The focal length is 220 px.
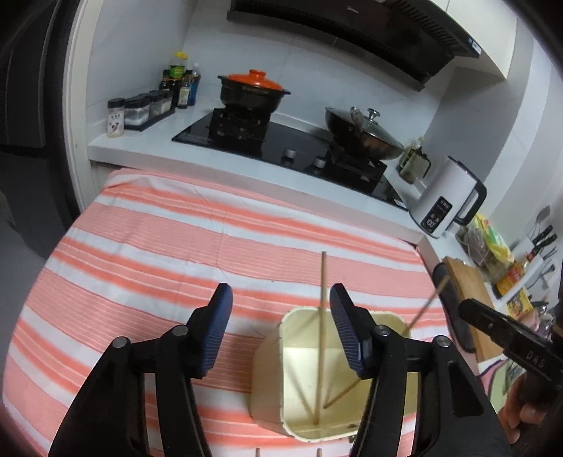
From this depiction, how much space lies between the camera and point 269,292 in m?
0.339

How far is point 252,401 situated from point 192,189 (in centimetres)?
40.0

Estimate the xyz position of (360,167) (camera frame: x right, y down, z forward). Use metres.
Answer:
(0.282, -0.227, 0.700)

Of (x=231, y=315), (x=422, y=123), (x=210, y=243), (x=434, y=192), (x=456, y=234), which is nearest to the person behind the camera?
(x=231, y=315)

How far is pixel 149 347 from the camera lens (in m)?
0.067

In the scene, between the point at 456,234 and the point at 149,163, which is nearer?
the point at 149,163

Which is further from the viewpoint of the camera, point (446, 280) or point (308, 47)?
point (308, 47)

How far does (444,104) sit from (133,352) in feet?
4.236

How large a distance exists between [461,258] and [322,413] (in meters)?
0.668

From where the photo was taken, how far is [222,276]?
1.093 ft

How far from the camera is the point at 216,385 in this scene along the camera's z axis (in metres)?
0.213

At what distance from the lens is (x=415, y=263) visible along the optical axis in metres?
0.518

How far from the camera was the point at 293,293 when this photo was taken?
350 mm

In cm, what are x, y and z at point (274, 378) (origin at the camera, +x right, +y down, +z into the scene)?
(-0.5, 12.3, 15.3)

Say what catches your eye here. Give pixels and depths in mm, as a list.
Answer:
- wooden chopstick (322,316): 212 mm
- orange-lidded pot (252,88): 529 mm
- orange-and-white striped cloth (158,253): 322 mm
- cream plastic container (267,383): 164 mm

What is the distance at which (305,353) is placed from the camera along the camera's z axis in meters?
0.280

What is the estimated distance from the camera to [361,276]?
0.427 m

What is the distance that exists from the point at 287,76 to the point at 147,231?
2.762 ft
